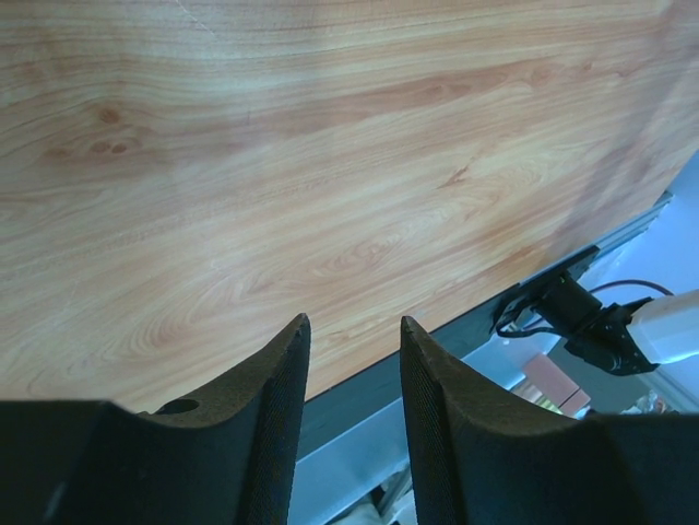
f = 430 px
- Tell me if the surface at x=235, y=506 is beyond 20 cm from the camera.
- no
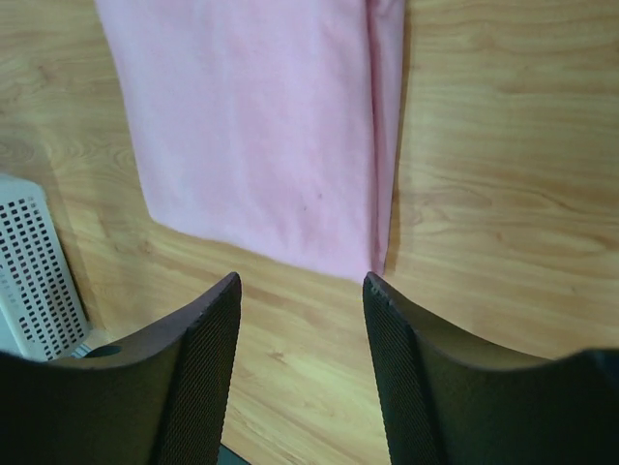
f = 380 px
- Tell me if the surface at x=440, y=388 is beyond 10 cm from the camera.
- no
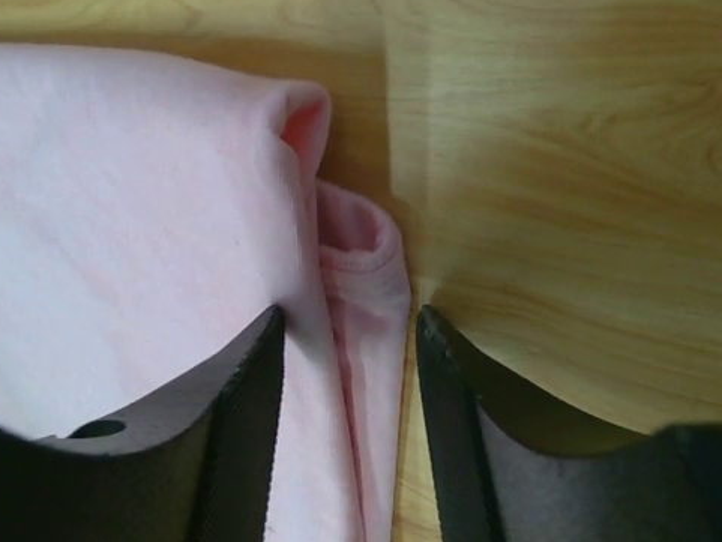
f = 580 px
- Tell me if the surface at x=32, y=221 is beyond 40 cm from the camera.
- no
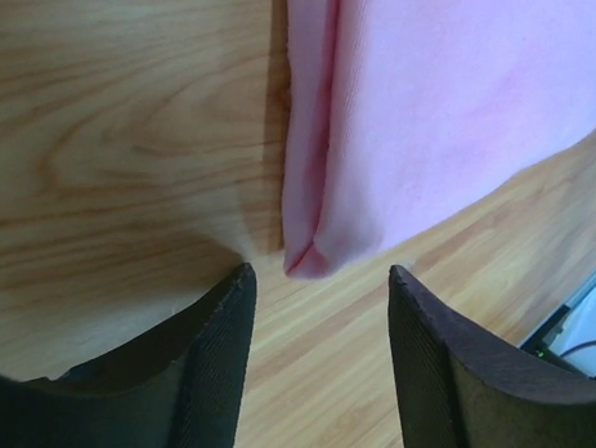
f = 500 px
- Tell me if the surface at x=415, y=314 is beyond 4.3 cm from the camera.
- yes
